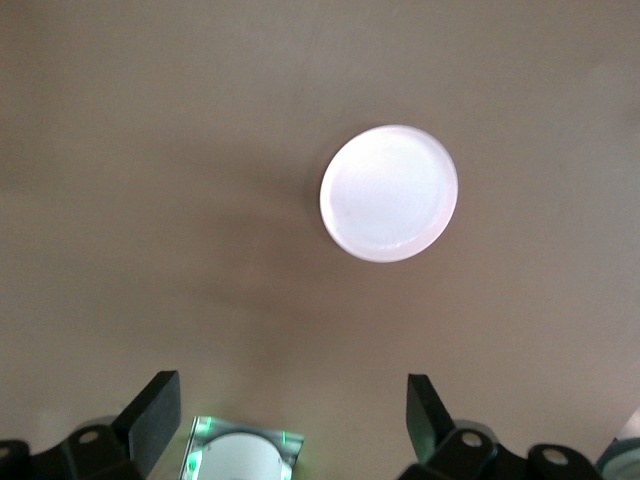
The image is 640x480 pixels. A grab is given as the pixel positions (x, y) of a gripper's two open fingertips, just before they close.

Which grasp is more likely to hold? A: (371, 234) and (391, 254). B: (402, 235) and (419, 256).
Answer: B

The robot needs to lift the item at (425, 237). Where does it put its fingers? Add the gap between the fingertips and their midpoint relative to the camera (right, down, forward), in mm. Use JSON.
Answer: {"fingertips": [[425, 175], [462, 163]], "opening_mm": 52, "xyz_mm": [164, -98, 523]}

